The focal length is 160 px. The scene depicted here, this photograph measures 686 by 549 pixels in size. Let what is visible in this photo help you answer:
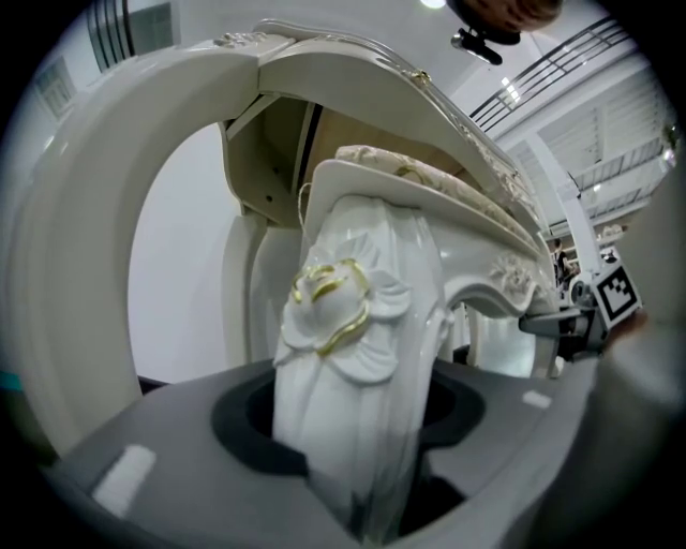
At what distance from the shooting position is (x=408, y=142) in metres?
0.230

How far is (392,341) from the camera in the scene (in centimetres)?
7.1

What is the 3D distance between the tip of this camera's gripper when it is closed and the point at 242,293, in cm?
29.8

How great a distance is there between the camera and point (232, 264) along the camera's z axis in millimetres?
301

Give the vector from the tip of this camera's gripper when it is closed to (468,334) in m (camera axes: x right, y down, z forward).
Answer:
(0.586, 0.236, 0.535)

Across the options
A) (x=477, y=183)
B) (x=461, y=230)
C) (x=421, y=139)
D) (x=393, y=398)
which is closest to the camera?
(x=393, y=398)

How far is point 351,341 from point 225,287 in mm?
336

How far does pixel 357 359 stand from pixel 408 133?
0.222 m

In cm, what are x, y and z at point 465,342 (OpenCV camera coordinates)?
(58.1, 33.2, 64.6)

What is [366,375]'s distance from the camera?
63mm

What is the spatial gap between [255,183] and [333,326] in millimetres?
375

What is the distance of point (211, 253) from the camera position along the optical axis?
0.353 metres

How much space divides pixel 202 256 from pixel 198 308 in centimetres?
13.4

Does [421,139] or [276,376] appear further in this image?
[421,139]

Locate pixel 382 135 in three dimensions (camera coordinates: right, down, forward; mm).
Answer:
(62, -238, 223)

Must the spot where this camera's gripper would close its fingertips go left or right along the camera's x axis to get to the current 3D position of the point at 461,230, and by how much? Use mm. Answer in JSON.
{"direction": "right", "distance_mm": 78}

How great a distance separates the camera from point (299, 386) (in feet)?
0.206

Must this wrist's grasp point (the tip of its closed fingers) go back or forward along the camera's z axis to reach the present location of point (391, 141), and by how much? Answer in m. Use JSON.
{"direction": "forward", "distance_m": 0.122}

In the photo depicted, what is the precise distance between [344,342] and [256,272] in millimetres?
401

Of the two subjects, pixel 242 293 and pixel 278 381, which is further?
pixel 242 293

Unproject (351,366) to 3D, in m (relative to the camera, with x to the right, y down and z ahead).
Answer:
(0.002, 0.040, 0.065)

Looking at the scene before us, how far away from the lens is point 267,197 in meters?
0.339

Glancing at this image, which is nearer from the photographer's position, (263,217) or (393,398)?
(393,398)

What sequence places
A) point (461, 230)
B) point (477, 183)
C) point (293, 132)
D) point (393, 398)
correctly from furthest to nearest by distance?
point (293, 132), point (477, 183), point (461, 230), point (393, 398)

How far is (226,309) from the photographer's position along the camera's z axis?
286 millimetres

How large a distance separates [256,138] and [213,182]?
22.7cm

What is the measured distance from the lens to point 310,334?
7.4 cm
